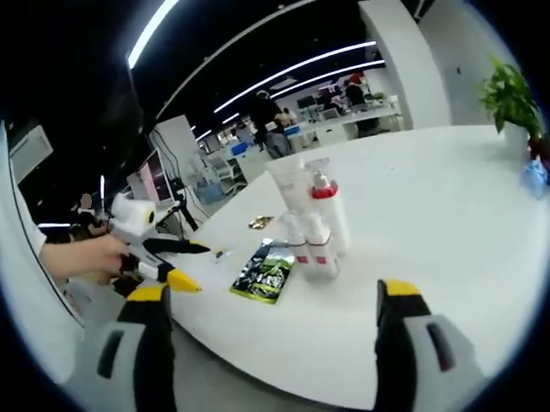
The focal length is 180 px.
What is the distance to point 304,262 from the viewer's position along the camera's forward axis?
0.25 metres

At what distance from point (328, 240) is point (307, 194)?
80mm

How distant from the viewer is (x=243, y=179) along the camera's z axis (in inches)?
141.28

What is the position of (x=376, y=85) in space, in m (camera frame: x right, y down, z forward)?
(2.925, -3.391, 3.640)

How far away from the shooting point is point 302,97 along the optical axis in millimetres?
4628

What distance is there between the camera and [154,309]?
66 mm

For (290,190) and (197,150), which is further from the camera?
(197,150)

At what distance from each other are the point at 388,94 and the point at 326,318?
218.73 inches

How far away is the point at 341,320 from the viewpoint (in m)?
0.19

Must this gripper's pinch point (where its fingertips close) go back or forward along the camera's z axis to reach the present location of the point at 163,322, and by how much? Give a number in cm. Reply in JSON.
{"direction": "back", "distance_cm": 6.8}

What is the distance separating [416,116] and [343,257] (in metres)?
2.59

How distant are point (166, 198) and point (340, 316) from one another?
0.74 m

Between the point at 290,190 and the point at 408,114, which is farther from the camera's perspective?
the point at 408,114

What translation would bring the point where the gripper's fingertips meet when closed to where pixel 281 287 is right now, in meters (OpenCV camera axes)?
(0.002, 0.084, 0.152)

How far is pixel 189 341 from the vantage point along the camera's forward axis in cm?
22.5

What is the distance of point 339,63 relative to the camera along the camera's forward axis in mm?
3808

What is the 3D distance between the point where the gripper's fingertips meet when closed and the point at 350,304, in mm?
144

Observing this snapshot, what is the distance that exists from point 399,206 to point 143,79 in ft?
11.92

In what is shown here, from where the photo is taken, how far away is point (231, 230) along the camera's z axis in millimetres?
557

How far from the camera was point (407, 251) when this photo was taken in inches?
8.88

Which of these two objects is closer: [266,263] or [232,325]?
[232,325]

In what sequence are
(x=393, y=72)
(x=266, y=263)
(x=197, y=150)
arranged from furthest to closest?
(x=197, y=150) → (x=393, y=72) → (x=266, y=263)

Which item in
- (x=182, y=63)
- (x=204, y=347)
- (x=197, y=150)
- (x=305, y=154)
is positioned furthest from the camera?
(x=197, y=150)

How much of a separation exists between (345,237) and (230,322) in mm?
239

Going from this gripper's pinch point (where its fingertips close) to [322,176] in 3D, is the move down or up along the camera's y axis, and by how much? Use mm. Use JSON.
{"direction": "up", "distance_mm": 96}

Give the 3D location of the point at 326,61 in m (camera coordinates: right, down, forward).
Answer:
(1.552, -4.242, 3.895)

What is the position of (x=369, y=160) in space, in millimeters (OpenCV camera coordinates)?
(369, -170, 613)
